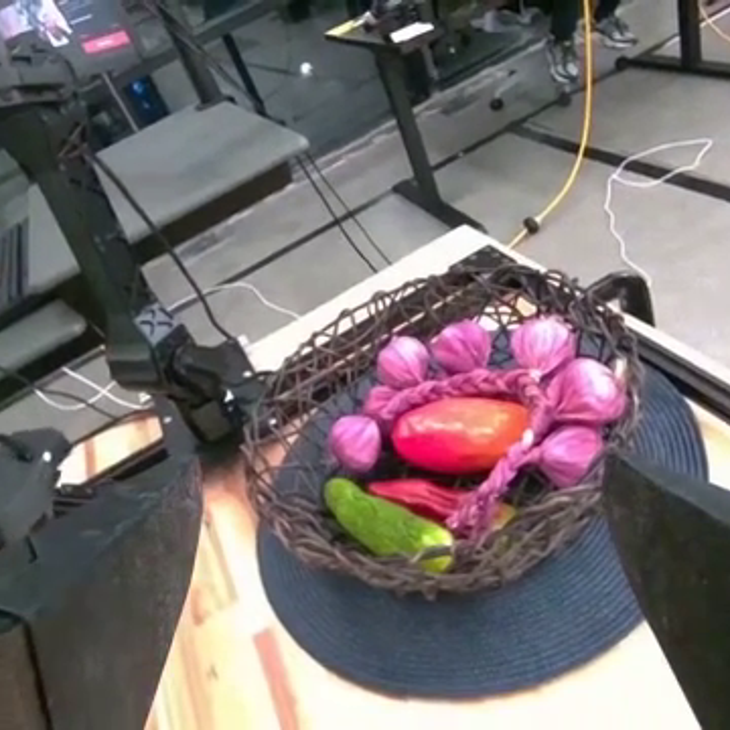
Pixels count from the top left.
| the green cucumber near (398, 534) approach-axis distance ahead of gripper | 0.286 m |
| wrist image vertical delta from the gripper's centerline to the green cucumber near (398, 534) | 0.213 m down |
